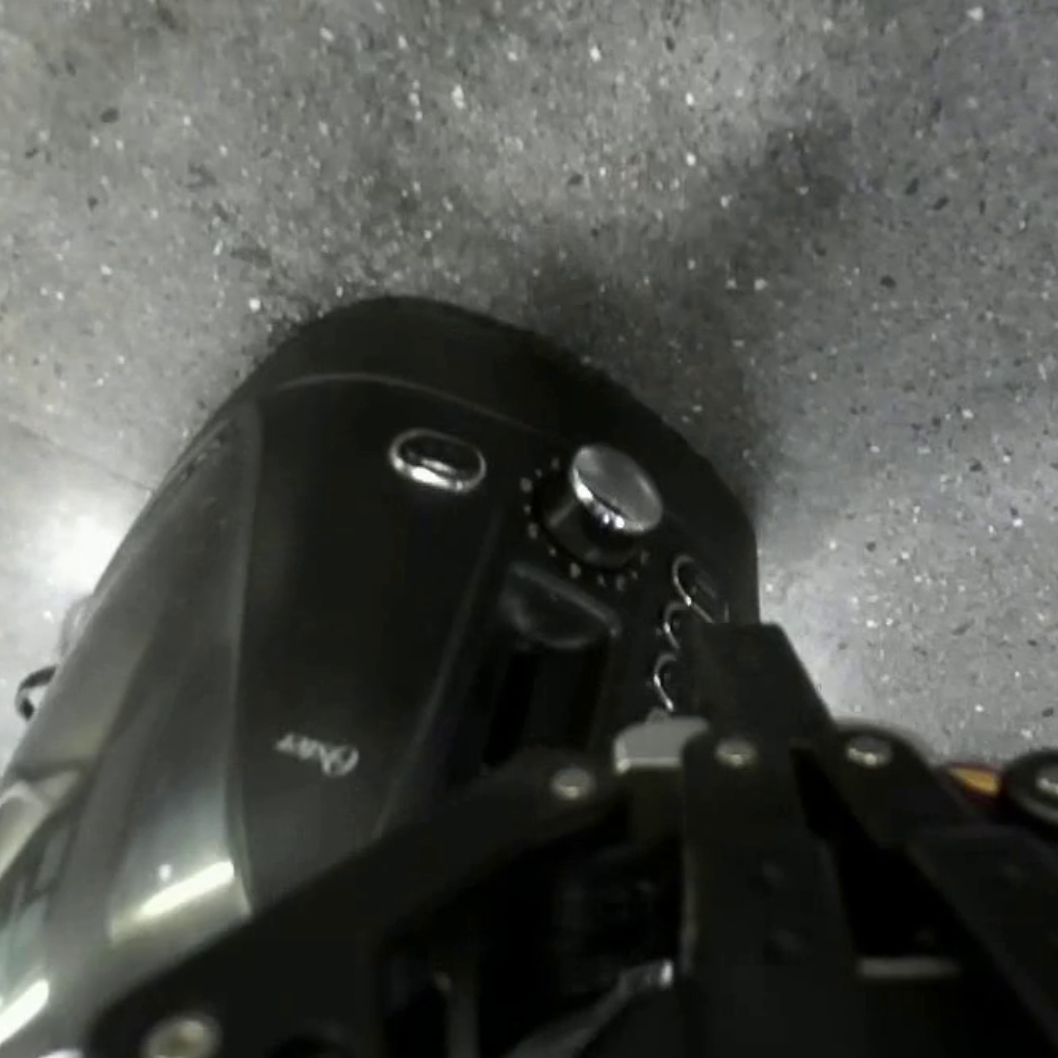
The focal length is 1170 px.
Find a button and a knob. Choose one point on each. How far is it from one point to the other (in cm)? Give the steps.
Button: pixel (434, 458), depth ~ 26.4 cm
Knob: pixel (604, 502), depth ~ 27.0 cm
Gap across the image ~ 4.0 cm
Depth gap = 27.0 - 26.4 = 0.6 cm
Straight-line distance = sqrt(gap across the image**2 + depth gap**2) = sqrt(4.0**2 + 0.6**2) = 4.0 cm
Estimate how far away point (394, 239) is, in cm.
28.5
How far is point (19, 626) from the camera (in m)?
0.433
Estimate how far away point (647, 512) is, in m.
0.278
